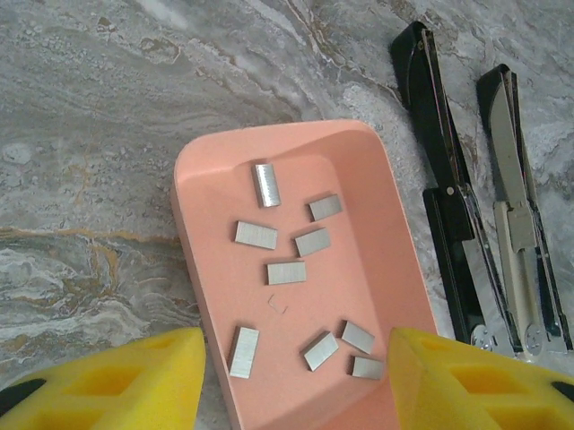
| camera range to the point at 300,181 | 0.233 meters. |
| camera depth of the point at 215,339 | 0.156 meters. |
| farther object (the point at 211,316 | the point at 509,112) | The point at 509,112. |
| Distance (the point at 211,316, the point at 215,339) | 0.013 meters. |
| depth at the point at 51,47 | 0.175 meters. |
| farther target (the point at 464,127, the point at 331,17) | The point at 464,127. |
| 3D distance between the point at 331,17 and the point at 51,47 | 0.197 meters. |
